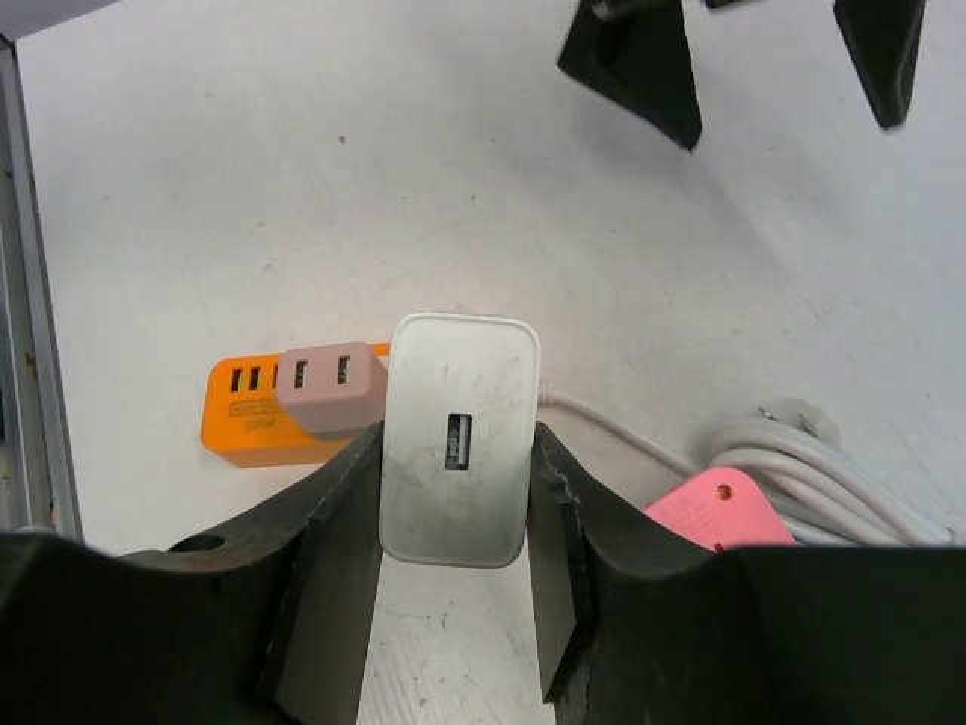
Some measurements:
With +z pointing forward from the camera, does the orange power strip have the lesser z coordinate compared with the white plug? no
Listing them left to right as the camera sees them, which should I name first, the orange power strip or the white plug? the orange power strip
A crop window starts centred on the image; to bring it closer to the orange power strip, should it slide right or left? left
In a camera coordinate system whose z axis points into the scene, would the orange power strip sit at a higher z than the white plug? yes
